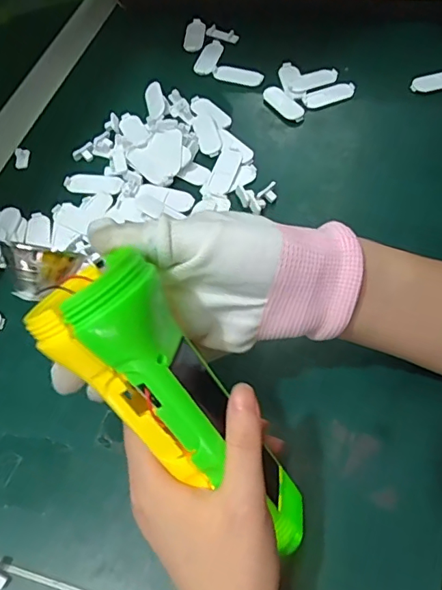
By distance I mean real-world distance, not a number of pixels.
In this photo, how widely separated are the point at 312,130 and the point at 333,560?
0.34 meters

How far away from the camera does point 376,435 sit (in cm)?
28.8

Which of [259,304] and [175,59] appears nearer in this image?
[259,304]

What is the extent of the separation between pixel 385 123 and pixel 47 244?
0.31 m

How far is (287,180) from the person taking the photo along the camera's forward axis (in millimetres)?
397

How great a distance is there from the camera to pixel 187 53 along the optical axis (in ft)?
1.65

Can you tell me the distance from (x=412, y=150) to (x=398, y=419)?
9.53 inches

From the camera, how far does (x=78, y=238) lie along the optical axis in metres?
0.39

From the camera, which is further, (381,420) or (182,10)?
(182,10)

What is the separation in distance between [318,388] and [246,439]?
0.369 feet

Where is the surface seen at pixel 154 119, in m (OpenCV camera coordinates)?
(-0.059, -0.157, 0.451)

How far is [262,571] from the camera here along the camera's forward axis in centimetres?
19.3

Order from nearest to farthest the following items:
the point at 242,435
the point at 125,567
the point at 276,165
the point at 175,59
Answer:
the point at 242,435
the point at 125,567
the point at 276,165
the point at 175,59

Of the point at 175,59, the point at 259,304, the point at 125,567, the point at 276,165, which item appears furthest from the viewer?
the point at 175,59

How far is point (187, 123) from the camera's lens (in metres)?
0.45

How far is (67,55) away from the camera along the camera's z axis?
0.55 metres

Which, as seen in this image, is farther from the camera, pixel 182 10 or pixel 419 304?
pixel 182 10

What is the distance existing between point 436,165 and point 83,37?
404mm

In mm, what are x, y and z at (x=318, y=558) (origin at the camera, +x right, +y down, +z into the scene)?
(55, 148, 262)

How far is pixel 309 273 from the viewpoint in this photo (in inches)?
8.71

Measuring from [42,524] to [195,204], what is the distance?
0.825 ft

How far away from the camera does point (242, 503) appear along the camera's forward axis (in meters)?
0.19

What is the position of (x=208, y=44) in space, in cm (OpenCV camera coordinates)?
(-1.1, -25.2, 50.4)
